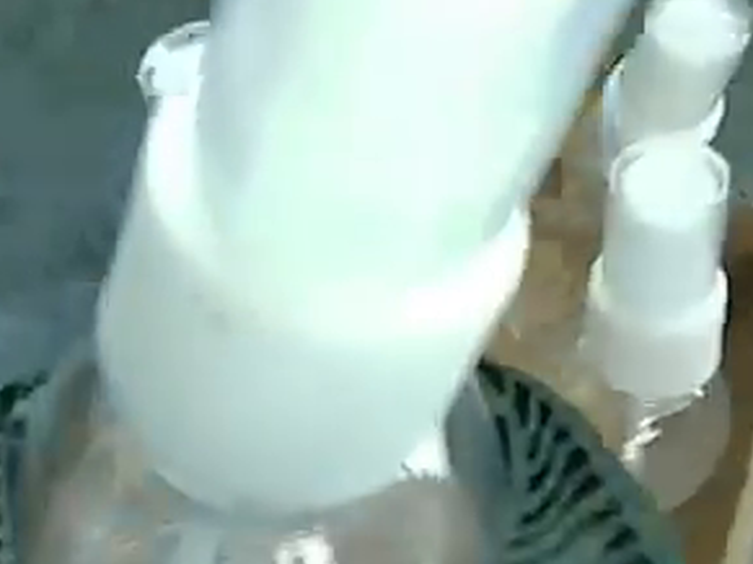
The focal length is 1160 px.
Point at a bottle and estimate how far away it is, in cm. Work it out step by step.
Pixel: (653, 324)
Edges: (583, 322), (723, 322)
Span in the image = 723 - 583 = 140 px
Real span ≈ 2.2 cm
Depth = focal length · real span / span in the image = 1160 · 2.2 / 140 = 18.2 cm
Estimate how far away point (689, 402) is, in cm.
20.6
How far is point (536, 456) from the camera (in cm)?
10.6
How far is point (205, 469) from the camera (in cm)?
8.8
